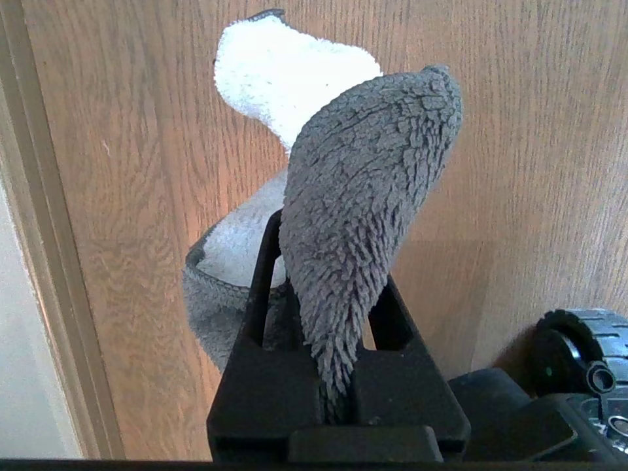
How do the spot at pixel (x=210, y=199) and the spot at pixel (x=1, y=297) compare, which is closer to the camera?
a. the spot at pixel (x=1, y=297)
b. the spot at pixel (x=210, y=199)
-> a
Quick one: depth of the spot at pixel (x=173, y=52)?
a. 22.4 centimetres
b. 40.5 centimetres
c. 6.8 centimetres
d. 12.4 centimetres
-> b
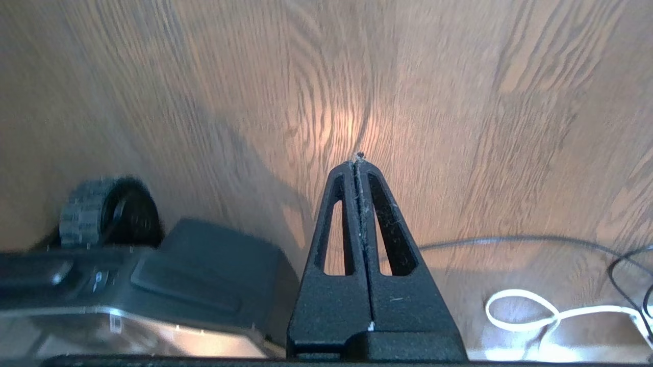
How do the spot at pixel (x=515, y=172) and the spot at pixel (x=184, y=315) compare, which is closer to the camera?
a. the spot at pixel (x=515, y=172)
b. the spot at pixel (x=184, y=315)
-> b
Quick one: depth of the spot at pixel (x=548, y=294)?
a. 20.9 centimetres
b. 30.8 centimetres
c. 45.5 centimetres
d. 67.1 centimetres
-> d
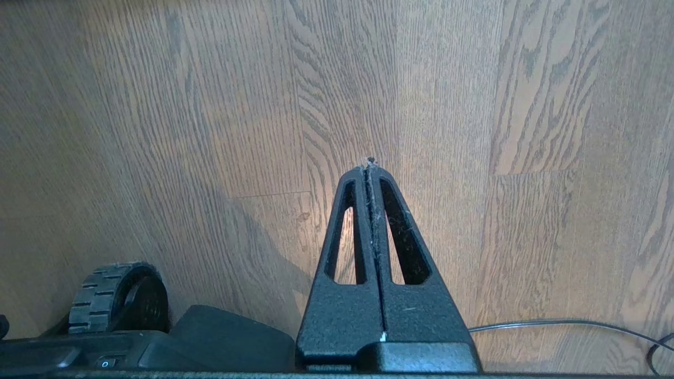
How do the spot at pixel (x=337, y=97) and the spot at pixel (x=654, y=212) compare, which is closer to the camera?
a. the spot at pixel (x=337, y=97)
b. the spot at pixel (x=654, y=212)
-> a
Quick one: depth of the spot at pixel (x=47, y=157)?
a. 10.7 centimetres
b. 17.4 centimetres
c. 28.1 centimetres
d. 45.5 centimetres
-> d
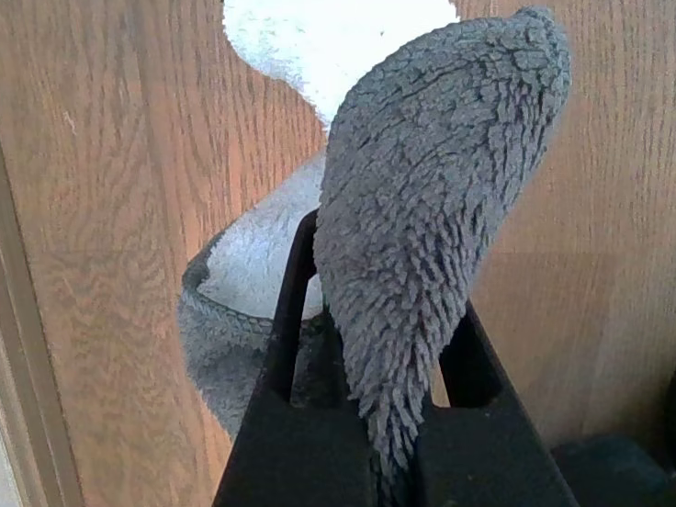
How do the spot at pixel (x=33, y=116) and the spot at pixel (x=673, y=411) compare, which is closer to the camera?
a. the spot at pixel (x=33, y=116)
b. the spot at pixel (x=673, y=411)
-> a
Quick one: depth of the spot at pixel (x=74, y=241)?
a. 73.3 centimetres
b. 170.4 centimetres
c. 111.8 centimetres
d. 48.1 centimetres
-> d
